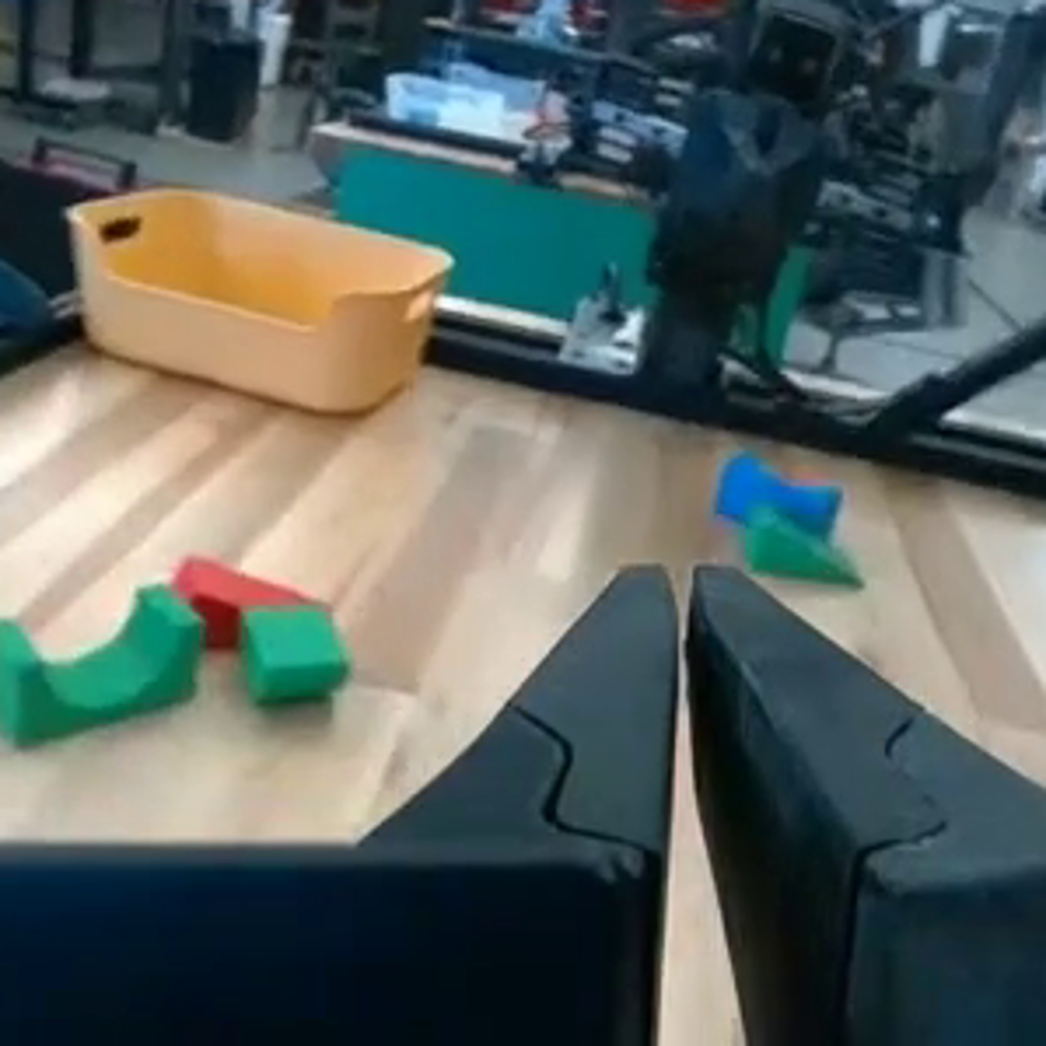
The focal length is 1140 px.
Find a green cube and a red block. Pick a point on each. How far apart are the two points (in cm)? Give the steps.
Green cube: at (292, 648), depth ≈ 38.6 cm
Red block: at (215, 589), depth ≈ 41.4 cm
Offset in the image plane ≈ 3.9 cm
Depth offset = 41.4 - 38.6 = 2.8 cm
Distance = √(offset in the image plane² + depth offset²) = √(3.9² + 2.8²) = 4.8 cm
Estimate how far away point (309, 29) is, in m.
4.21
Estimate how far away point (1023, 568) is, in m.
0.64
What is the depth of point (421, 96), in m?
2.10
